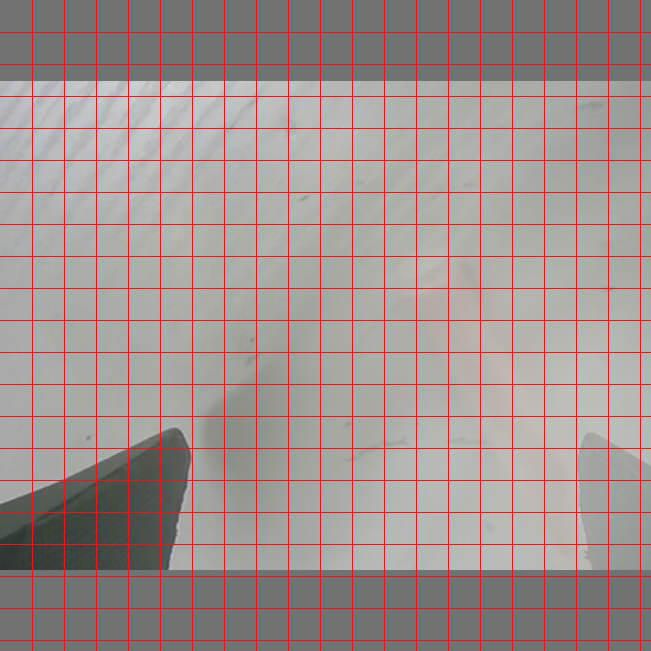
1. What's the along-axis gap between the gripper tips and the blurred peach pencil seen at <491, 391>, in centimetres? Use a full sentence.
The blurred peach pencil seen at <491, 391> lies ahead of the gripper tips, along the gripper axis, by 1.2 cm.
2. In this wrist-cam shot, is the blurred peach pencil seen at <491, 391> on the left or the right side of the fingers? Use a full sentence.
Measured against the claw, the blurred peach pencil seen at <491, 391> lies right.
